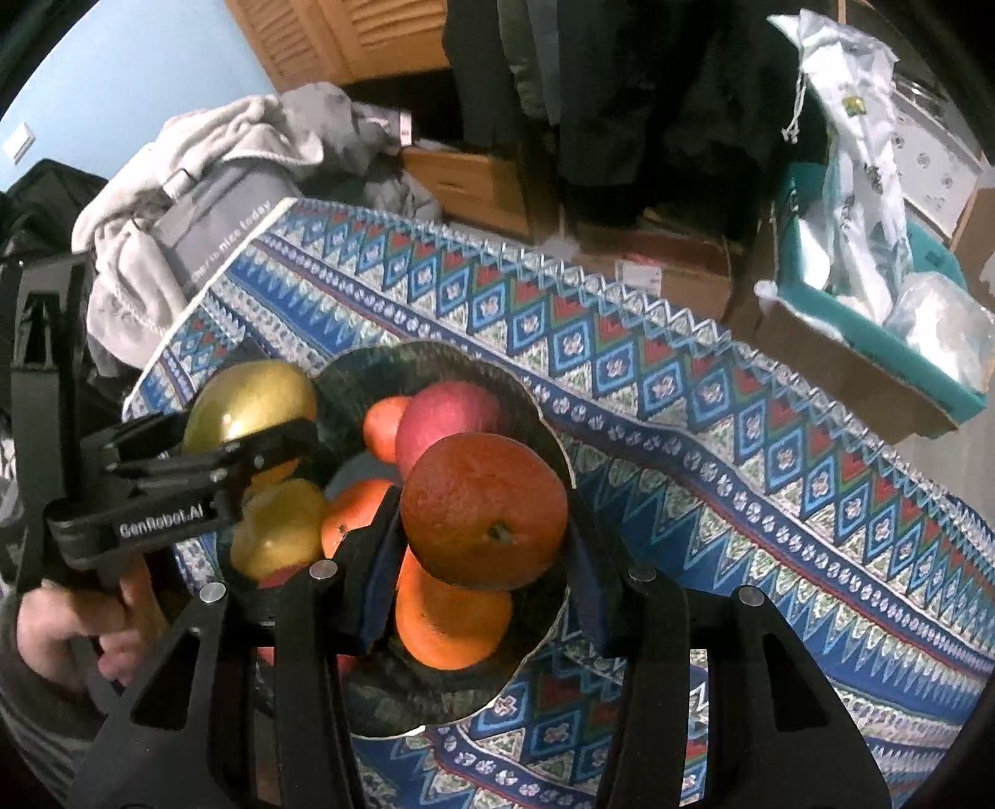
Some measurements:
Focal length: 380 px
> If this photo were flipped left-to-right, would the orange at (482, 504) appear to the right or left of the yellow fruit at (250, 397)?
left
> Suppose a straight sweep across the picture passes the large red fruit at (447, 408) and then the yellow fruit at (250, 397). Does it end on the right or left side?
left
